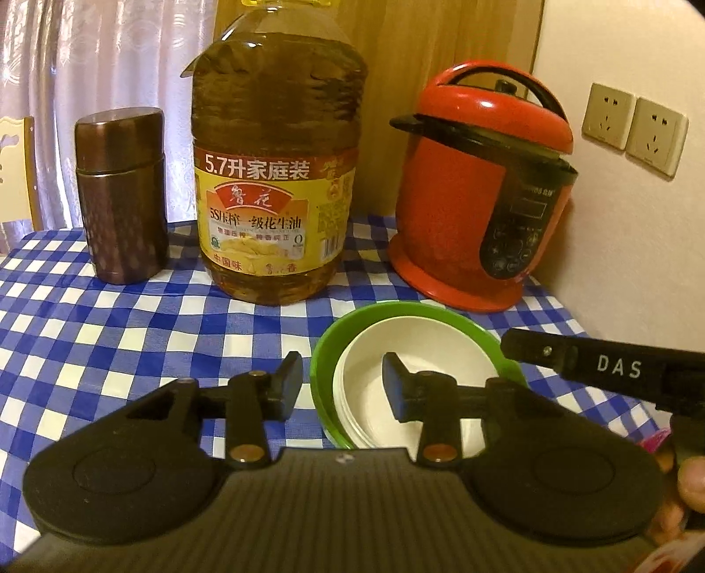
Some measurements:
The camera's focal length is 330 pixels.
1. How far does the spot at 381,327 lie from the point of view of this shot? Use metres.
The distance between the lens and the spot at 381,327 is 0.236 metres.
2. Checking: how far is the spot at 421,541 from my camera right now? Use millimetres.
Along the camera's viewing axis, the spot at 421,541 is 38 millimetres out.
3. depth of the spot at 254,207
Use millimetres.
In camera coordinates, the spot at 254,207 has a depth of 274 millimetres.
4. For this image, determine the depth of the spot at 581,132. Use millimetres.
The spot at 581,132 sits 363 millimetres from the camera.
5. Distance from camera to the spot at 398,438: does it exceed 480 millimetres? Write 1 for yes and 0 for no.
0
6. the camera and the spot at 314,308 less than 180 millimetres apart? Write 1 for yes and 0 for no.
0
